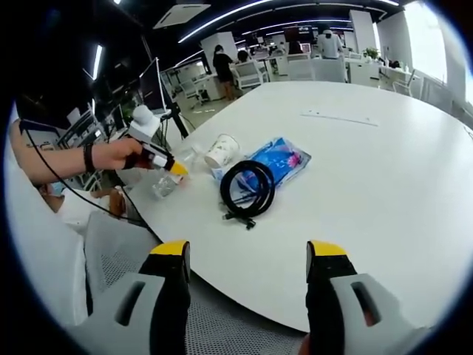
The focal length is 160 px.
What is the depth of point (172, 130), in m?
1.892
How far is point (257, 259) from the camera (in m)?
0.221
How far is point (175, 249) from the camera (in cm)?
8.7
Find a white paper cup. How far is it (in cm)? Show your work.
Pixel: (225, 148)
Opposite edges: (208, 164), (234, 139)
Apparent size = sqrt((234 - 208)**2 + (164 - 139)**2) = 36 px
Actual size ~ 9.4 cm
Distance from the camera = focal length * actual size / apparent size = 160 * 9.4 / 36 = 41.8 cm
